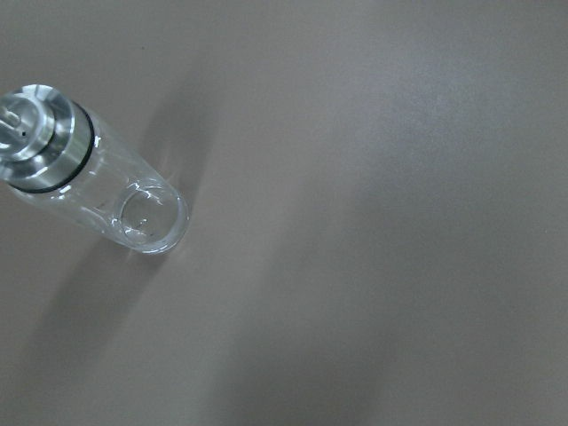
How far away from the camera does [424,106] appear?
0.357 m

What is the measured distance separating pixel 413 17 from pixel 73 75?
0.329 m

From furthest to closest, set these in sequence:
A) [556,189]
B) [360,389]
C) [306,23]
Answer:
[306,23] > [556,189] > [360,389]

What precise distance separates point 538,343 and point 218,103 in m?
0.326

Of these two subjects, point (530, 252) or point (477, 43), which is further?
point (477, 43)

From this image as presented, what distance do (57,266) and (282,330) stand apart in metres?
0.202

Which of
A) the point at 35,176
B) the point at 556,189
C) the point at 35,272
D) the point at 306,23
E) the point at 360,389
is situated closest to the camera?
the point at 35,176

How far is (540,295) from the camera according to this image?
313 mm

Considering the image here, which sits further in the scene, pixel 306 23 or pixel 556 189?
pixel 306 23

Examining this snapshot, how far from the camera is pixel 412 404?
0.303 metres

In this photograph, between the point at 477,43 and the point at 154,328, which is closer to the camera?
the point at 154,328

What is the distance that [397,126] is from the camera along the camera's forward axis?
0.356 m

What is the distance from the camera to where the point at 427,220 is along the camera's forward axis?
1.096ft

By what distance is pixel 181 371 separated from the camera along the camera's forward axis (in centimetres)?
32.3

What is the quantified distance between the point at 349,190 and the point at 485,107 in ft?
0.454

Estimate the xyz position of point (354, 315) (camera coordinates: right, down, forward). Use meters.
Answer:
(0.054, 0.081, 0.322)

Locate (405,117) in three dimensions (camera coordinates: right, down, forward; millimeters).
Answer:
(104, -82, 357)

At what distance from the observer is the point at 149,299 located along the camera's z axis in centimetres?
34.0

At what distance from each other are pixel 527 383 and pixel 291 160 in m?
0.249

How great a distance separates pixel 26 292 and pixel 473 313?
36.8 centimetres

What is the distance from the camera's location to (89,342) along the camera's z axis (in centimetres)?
33.6

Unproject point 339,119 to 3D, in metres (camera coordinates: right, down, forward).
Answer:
(0.048, -0.082, 0.362)

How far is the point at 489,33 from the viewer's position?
0.369 meters
